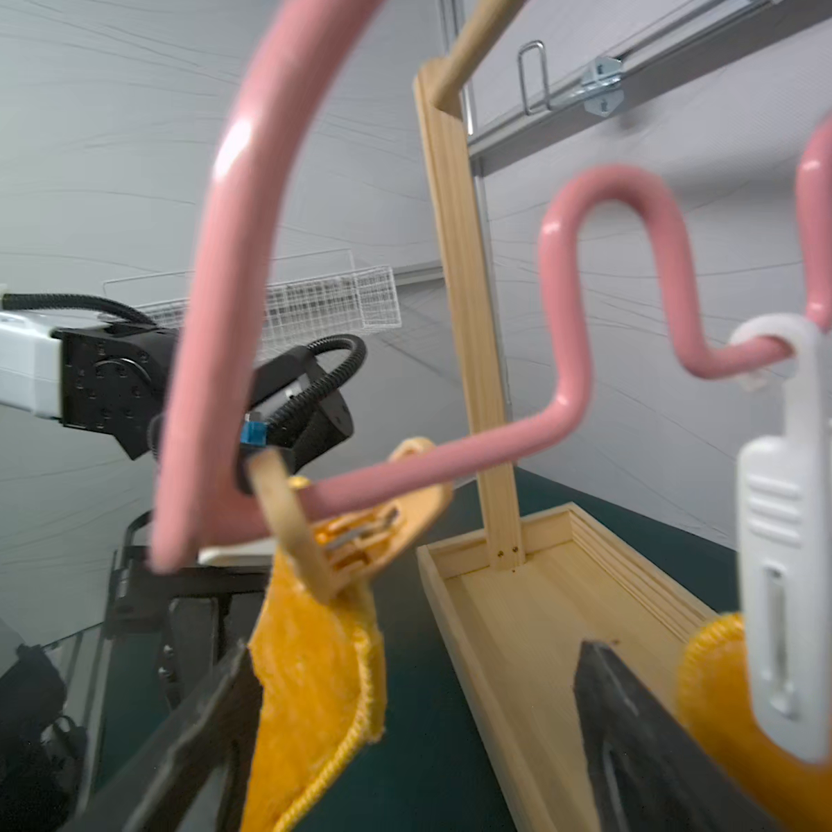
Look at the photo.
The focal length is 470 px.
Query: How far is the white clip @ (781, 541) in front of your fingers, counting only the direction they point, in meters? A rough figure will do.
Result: Around 0.01 m.
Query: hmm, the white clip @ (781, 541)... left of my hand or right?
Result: Right.
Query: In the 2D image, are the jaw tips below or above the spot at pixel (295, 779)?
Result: Above.
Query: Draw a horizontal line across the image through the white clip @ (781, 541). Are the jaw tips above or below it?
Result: Below.
